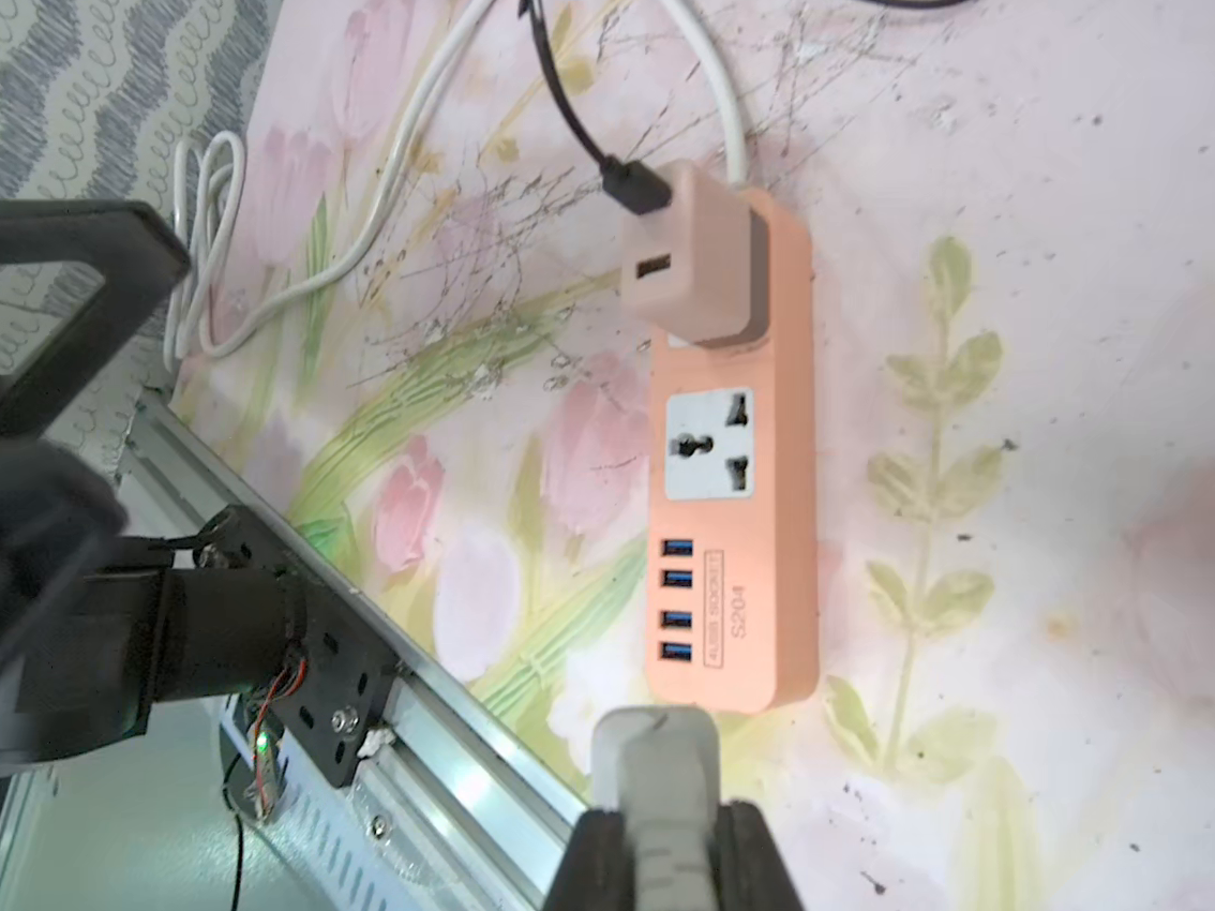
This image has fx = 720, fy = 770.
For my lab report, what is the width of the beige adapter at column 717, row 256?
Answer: 5.4 cm
